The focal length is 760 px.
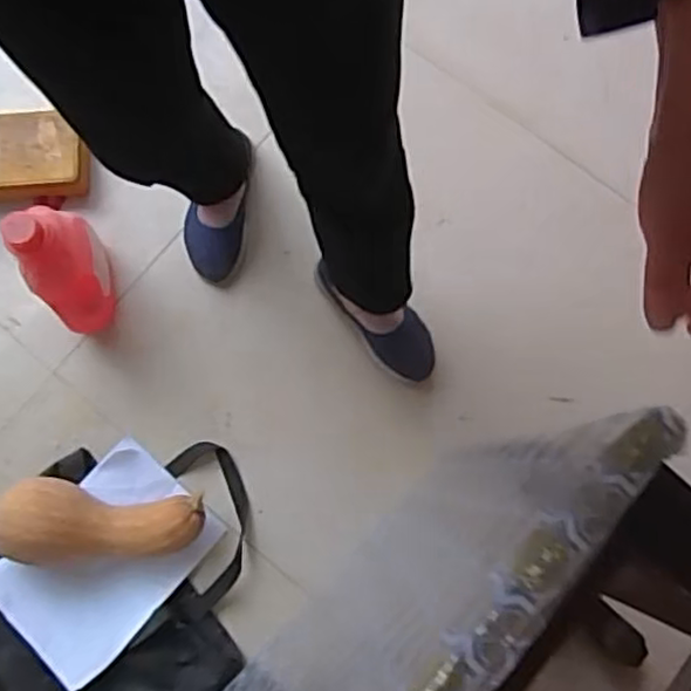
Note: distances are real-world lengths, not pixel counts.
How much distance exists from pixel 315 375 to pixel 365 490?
0.629 feet

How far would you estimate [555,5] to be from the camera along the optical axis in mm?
1193

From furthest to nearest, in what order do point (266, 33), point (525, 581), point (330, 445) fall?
point (330, 445) → point (266, 33) → point (525, 581)

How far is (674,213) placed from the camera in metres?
0.404

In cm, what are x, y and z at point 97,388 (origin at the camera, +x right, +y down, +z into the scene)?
(-38.1, 6.6, 116.7)

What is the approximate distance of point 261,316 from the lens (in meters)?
1.204

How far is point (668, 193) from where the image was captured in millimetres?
403

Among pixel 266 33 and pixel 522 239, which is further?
pixel 522 239

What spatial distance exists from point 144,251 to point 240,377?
0.253m

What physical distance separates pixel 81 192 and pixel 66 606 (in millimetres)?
623

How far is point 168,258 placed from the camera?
119.9 centimetres

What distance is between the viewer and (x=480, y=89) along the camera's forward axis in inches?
49.01

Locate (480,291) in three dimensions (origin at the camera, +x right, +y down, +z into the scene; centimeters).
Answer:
(22.1, -8.9, 124.5)

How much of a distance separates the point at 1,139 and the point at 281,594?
817 mm

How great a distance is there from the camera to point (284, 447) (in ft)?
3.839

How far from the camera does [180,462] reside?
1.159 m

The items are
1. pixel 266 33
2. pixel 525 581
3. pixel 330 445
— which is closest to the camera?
pixel 525 581

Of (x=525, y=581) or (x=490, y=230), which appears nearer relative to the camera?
(x=525, y=581)

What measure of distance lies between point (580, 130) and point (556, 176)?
81mm

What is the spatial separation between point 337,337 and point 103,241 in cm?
40.1

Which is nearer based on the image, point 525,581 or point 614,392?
point 525,581

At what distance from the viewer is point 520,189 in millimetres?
1257

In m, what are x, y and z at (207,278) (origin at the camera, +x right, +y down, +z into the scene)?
(-0.218, -0.107, 1.198)
